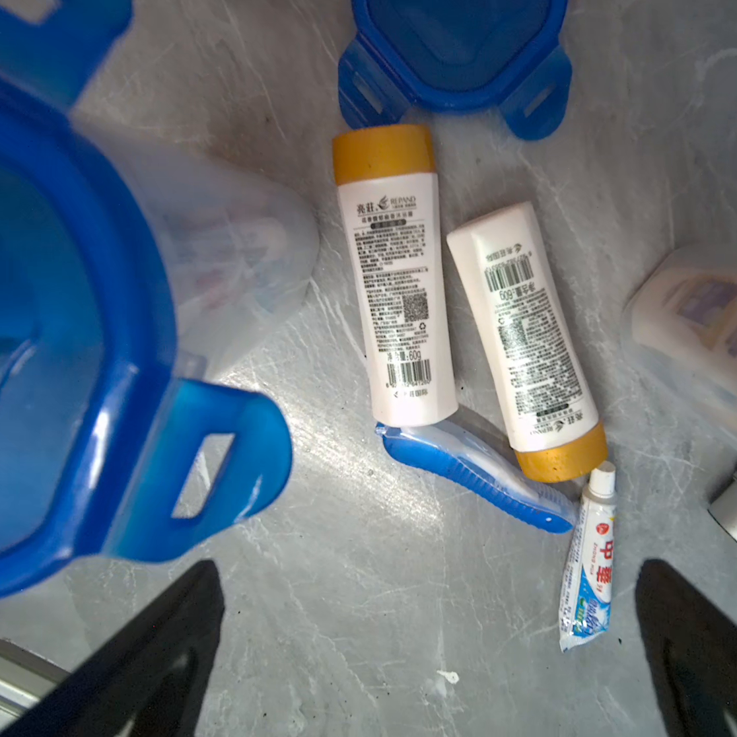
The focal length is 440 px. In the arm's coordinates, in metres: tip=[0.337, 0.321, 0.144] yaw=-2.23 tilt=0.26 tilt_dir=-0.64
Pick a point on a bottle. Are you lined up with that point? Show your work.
Bottle: at (398, 287)
Going straight down, the gripper lands at: (432, 404)
Gap right in the image ≈ -0.015 m
Gap up in the image ≈ 0.048 m
Image right, in the arm's axes = (cos(yaw), sin(yaw)) = (cos(-2.23), sin(-2.23)) = (-0.612, -0.790)
Image up, in the arm's axes = (-sin(yaw), cos(yaw)) = (0.790, -0.612)
Move = gap right × image right + gap up × image up = -0.015 × (-0.612, -0.790) + 0.048 × (0.790, -0.612) = (0.047, -0.018) m
Target = tip + move = (0.337, 0.321) + (0.047, -0.018) = (0.384, 0.303) m
Length of the move = √(0.047² + (-0.018)²) = 0.050 m
Lined up (within 0.02 m)? 0.050 ≥ 0.02, so no
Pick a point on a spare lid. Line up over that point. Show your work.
Spare lid: at (454, 20)
Going straight down, the gripper lands at: (432, 404)
Gap right in the image ≈ 0.008 m
Gap up in the image ≈ 0.148 m
Image right, in the arm's axes = (cos(yaw), sin(yaw)) = (cos(-2.23), sin(-2.23)) = (-0.612, -0.790)
Image up, in the arm's axes = (-sin(yaw), cos(yaw)) = (0.790, -0.612)
Move = gap right × image right + gap up × image up = 0.008 × (-0.612, -0.790) + 0.148 × (0.790, -0.612) = (0.112, -0.097) m
Target = tip + move = (0.337, 0.321) + (0.112, -0.097) = (0.449, 0.224) m
Length of the move = √(0.112² + (-0.097)²) = 0.148 m
Lined up before moving (within 0.02 m)? 0.148 ≥ 0.02, so no
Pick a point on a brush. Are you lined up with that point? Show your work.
Brush: at (473, 476)
Going straight down, the gripper lands at: (432, 404)
Gap right in the image ≈ 0.020 m
Gap up in the image ≈ -0.039 m
Image right, in the arm's axes = (cos(yaw), sin(yaw)) = (cos(-2.23), sin(-2.23)) = (-0.612, -0.790)
Image up, in the arm's axes = (-sin(yaw), cos(yaw)) = (0.790, -0.612)
Move = gap right × image right + gap up × image up = 0.020 × (-0.612, -0.790) + (-0.039) × (0.790, -0.612) = (-0.043, 0.008) m
Target = tip + move = (0.337, 0.321) + (-0.043, 0.008) = (0.294, 0.329) m
Length of the move = √((-0.043)² + 0.008²) = 0.044 m
Lined up (within 0.02 m)? 0.044 ≥ 0.02, so no
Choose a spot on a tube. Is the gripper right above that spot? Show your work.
Tube: at (590, 561)
Going straight down, the gripper lands at: (432, 404)
Gap right in the image ≈ 0.080 m
Gap up in the image ≈ -0.082 m
Image right, in the arm's axes = (cos(yaw), sin(yaw)) = (cos(-2.23), sin(-2.23)) = (-0.612, -0.790)
Image up, in the arm's axes = (-sin(yaw), cos(yaw)) = (0.790, -0.612)
Move = gap right × image right + gap up × image up = 0.080 × (-0.612, -0.790) + (-0.082) × (0.790, -0.612) = (-0.114, -0.013) m
Target = tip + move = (0.337, 0.321) + (-0.114, -0.013) = (0.223, 0.308) m
Length of the move = √((-0.114)² + (-0.013)²) = 0.115 m
Lined up (within 0.02 m)? 0.115 ≥ 0.02, so no
